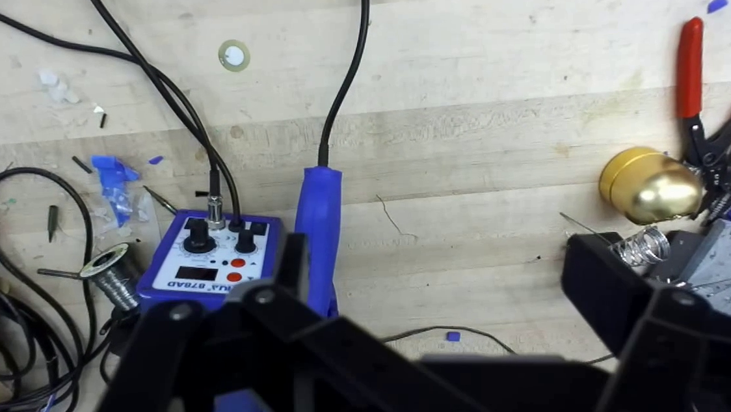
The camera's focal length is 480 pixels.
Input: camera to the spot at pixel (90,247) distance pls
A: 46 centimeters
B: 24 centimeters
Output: A
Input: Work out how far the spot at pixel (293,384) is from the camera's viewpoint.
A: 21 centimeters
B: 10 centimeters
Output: B
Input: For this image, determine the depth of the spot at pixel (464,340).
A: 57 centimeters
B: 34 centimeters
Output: A
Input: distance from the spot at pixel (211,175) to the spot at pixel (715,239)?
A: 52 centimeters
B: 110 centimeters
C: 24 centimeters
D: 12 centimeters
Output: A
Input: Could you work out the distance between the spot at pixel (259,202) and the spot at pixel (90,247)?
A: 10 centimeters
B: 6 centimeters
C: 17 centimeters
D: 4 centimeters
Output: C
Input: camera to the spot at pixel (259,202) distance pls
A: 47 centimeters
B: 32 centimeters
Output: A
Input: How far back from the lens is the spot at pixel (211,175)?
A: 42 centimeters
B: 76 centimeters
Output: A
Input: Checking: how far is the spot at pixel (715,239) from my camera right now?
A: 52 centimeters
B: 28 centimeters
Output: A
